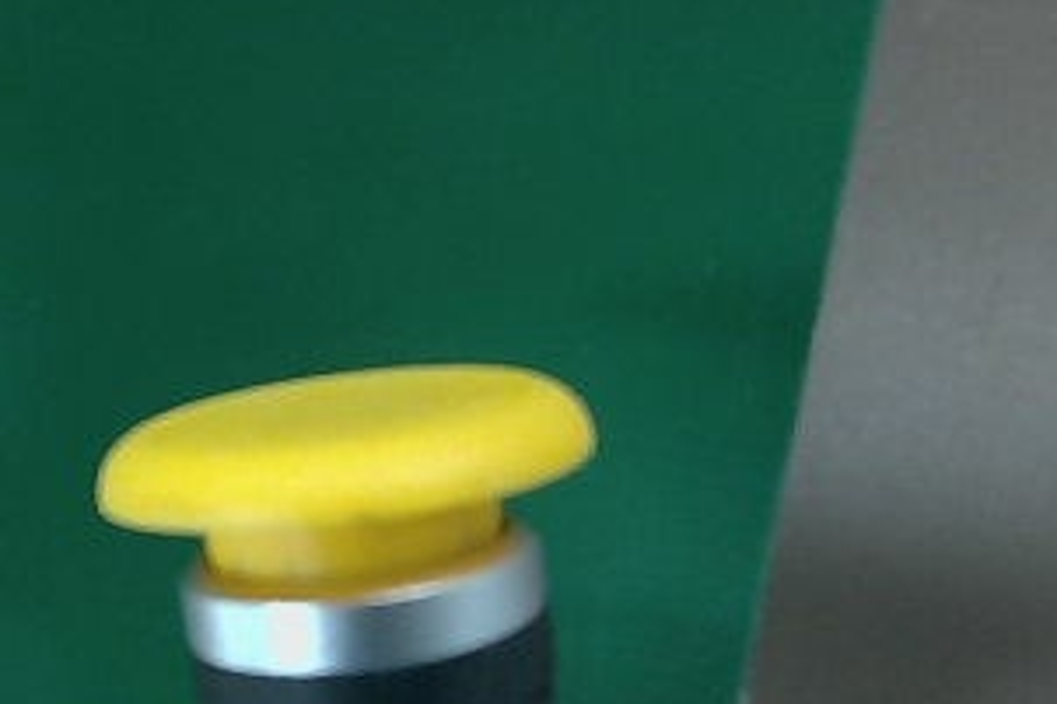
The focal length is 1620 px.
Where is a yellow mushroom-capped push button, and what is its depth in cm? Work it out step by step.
Pixel: (337, 481)
Endpoints: (104, 513), (590, 453)
Size in pixels = √((590 − 104)² + (513 − 453)²) = 490 px
Physical size ≈ 4.2 cm
Depth = focal length × physical size / size in pixels = 1620 × 4.2 / 490 = 13.9 cm
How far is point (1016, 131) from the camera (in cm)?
25.7
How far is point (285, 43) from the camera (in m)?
0.18
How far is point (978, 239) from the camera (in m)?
0.26
